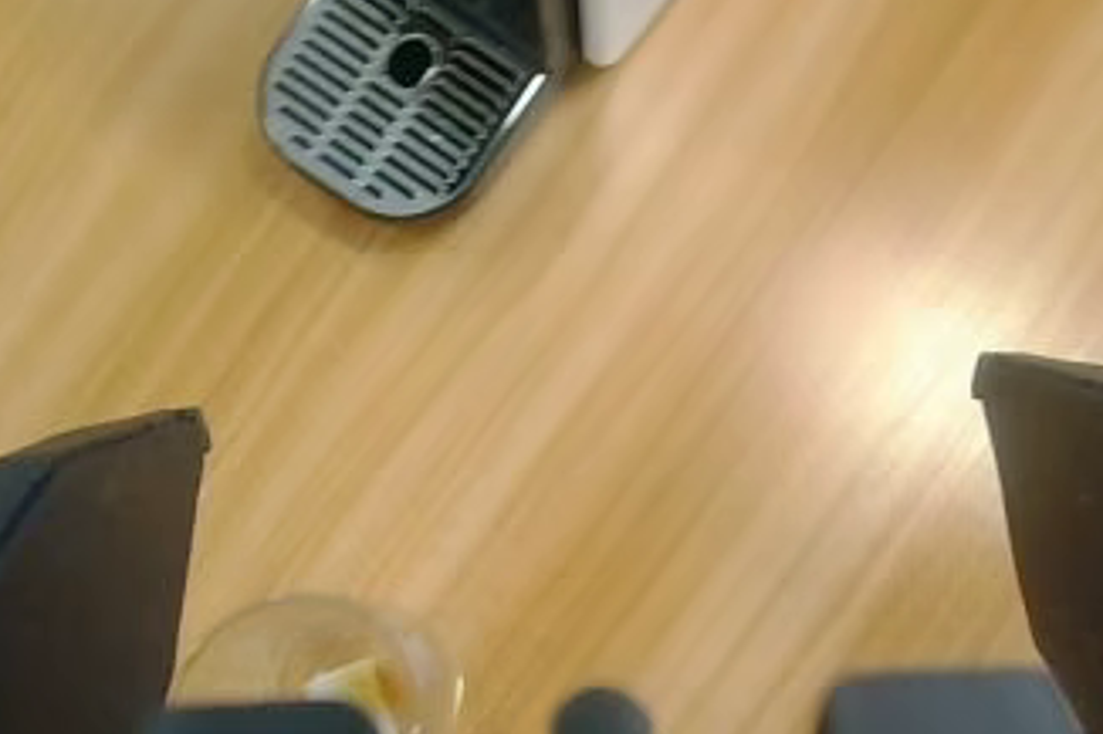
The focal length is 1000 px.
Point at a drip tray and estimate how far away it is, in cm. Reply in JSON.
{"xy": [397, 96], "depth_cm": 34.4}
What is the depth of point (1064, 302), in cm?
36.0
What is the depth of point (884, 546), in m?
0.355
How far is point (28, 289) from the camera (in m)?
0.368
